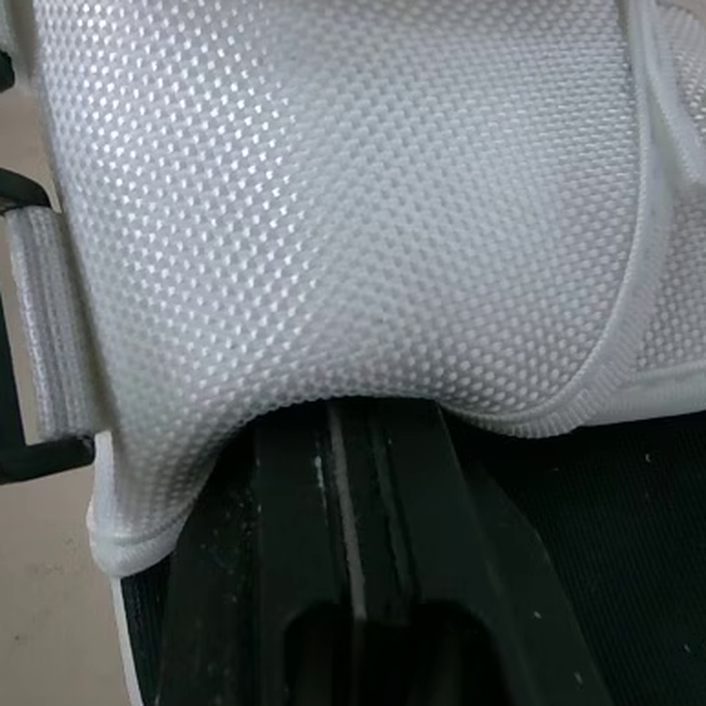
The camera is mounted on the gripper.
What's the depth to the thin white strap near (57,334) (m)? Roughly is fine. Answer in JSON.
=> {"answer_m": 0.07}
